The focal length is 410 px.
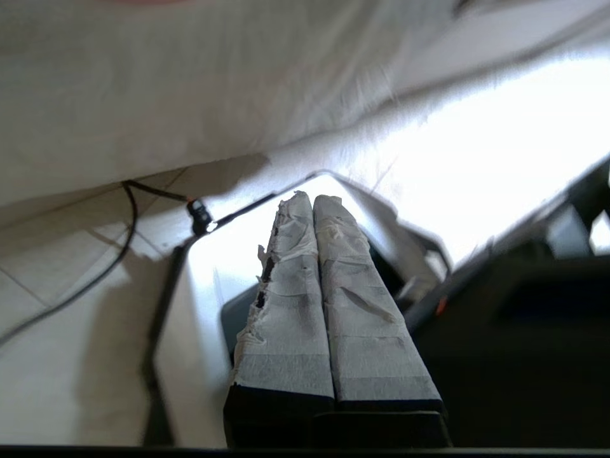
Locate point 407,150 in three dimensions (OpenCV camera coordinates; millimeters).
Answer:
(257, -197, 1060)

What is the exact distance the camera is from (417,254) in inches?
27.59

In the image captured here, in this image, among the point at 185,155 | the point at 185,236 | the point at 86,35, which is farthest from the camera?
the point at 185,236

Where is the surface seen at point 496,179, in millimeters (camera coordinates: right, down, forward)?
(553, -144, 1229)

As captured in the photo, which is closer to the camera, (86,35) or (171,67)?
(86,35)

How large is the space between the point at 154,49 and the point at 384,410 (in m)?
0.299

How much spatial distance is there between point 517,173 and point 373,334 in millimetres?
1363

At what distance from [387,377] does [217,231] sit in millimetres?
468

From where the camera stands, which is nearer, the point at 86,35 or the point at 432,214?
the point at 86,35

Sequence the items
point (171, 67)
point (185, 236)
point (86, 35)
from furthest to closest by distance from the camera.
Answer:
point (185, 236), point (171, 67), point (86, 35)

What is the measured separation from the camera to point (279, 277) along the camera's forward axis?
0.099 m

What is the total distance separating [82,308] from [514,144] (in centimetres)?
124.9

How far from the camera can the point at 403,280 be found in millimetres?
672

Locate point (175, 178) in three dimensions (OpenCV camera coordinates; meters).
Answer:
(-0.243, -0.094, 0.759)

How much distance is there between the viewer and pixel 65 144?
1.007 feet

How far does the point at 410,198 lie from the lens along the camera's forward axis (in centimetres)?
104.4

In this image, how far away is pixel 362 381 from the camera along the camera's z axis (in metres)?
0.076

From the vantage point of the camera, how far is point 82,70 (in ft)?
0.876

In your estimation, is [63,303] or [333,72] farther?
[63,303]

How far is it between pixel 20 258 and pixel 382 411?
2.330 ft

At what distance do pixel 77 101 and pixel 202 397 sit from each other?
1.188 feet

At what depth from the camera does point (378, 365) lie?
79 millimetres

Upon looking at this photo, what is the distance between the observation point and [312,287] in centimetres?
9.7
